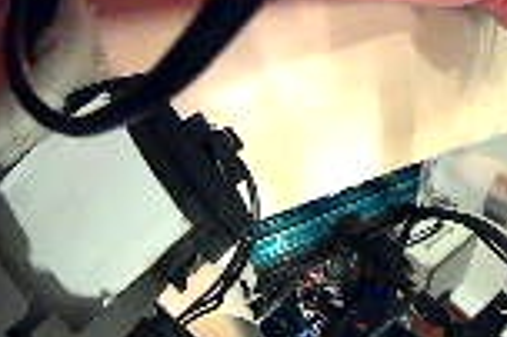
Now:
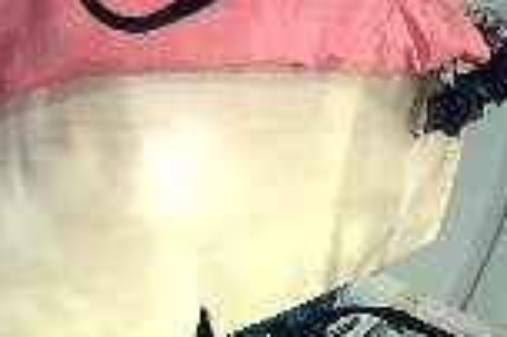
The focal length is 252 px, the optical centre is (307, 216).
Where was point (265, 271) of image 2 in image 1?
[314, 119]
